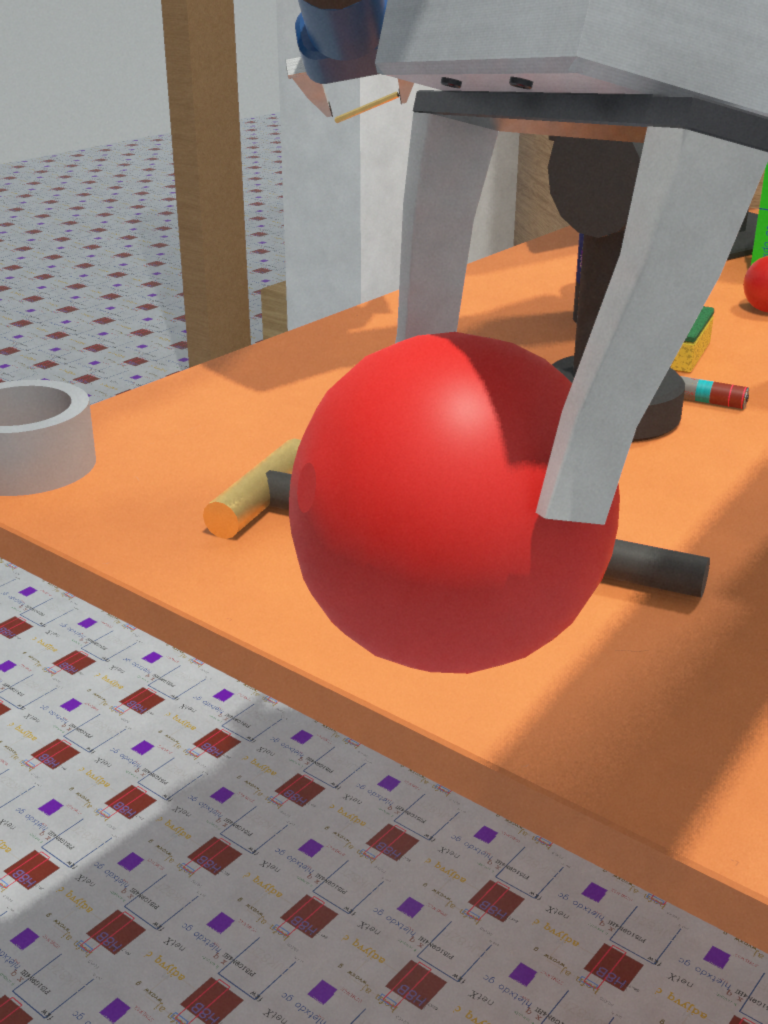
**depth check: the battery at [716, 392] vs the point at [749, 218], which is farther
Answer in a sentence.**
That would be the point at [749, 218].

**depth check: the point at [558, 76] vs the point at [250, 514], which is farther
Answer in a sentence.**
That would be the point at [250, 514].

**depth check: the point at [627, 505] vs the point at [43, 247], which is farther
Answer in a sentence.**
That would be the point at [43, 247].

**Estimate depth: the point at [524, 838]. Roughly is fine. Tell me briefly.**
Maybe 165cm.

**The point at [265, 888] is how far from the camera? Roughly is fine. Tell me briefly.**
156cm.

**need distance the point at [43, 247] to the battery at [716, 392]
Roughly is fine. Tell me briefly.**
Roughly 375cm in a straight line.

